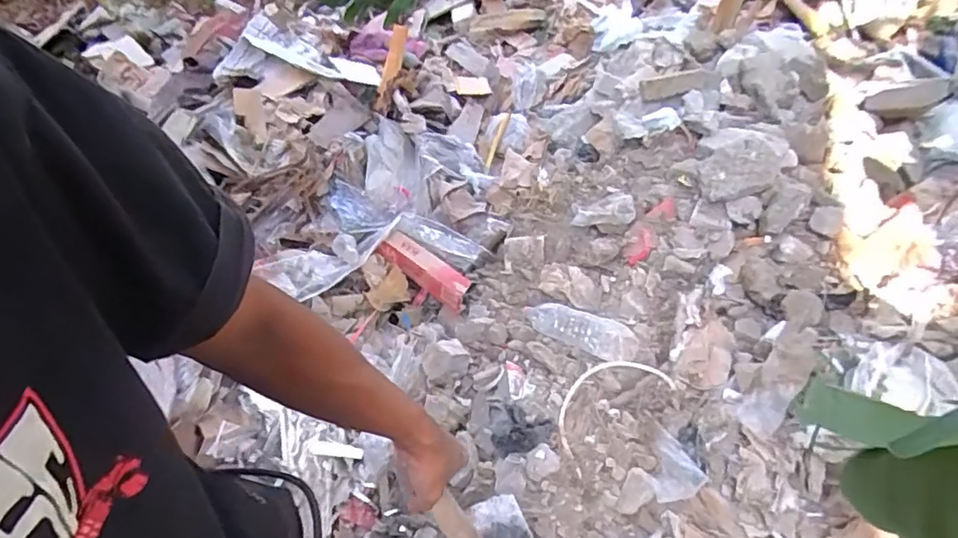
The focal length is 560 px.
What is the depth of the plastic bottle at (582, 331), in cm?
144.1
